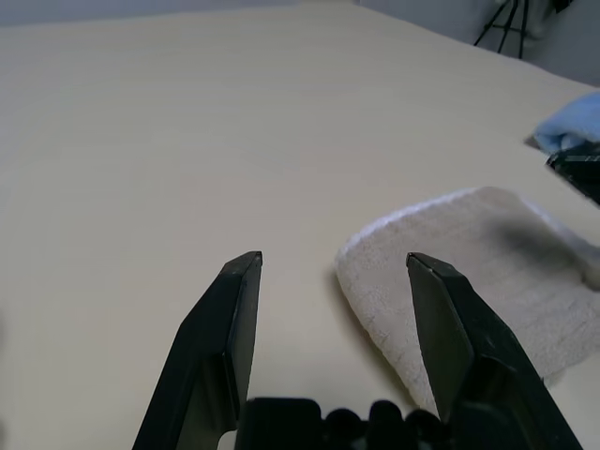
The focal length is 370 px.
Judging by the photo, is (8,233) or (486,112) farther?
(486,112)

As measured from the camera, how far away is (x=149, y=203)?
0.334 meters

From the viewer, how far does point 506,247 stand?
10.38 inches

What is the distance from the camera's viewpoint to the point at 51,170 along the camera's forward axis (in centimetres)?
36.8

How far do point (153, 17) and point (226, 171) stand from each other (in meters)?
0.677

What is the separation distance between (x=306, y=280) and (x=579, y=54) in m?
2.364

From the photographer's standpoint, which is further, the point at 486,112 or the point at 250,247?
the point at 486,112

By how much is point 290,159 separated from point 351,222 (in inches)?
4.55

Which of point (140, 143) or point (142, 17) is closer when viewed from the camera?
point (140, 143)

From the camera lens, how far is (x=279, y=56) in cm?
65.8

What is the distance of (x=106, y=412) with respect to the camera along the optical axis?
20.0 centimetres

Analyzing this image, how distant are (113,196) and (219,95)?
249mm

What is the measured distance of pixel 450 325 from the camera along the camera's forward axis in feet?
0.284

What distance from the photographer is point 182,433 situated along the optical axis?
0.061m

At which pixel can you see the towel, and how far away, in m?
(487, 272), 0.251 m

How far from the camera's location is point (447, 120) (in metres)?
0.491

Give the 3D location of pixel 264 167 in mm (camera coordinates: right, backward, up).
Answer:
(-36, -386, 66)

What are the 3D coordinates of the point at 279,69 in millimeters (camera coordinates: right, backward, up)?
(-32, -605, 264)
